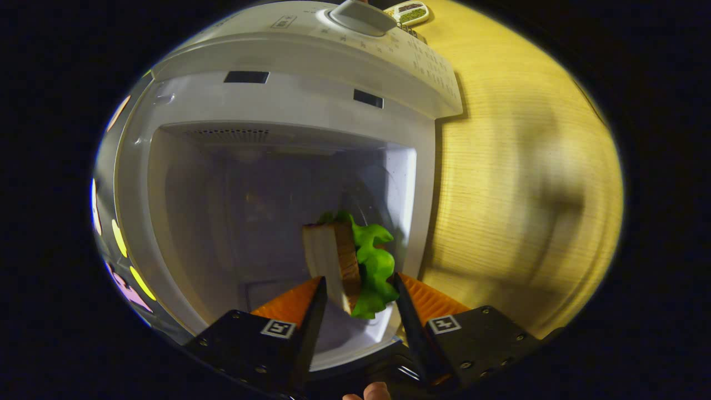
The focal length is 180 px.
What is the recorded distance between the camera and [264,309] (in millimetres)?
80

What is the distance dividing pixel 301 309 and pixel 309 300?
0.040ft

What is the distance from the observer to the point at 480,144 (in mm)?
131

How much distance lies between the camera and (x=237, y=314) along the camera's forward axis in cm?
6.1

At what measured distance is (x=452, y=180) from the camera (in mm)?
158

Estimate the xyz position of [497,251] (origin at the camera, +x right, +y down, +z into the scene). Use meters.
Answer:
(0.134, 0.051, 0.124)

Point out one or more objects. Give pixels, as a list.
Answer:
- table (511, 194)
- sandwich (333, 255)
- small packet (409, 11)
- microwave (300, 94)

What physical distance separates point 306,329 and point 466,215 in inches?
6.62

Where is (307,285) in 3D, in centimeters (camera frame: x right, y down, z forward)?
(-3.8, 7.1, 11.9)

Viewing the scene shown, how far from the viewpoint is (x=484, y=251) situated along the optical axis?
0.135m

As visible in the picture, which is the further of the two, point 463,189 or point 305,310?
point 463,189

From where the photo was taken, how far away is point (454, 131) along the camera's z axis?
0.488ft

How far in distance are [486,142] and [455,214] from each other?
8.8 centimetres

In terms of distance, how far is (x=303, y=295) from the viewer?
10.4cm

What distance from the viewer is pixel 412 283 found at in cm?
12.0

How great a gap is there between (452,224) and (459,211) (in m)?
0.017

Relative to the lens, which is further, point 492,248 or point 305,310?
point 492,248

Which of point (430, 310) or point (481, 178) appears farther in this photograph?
point (481, 178)
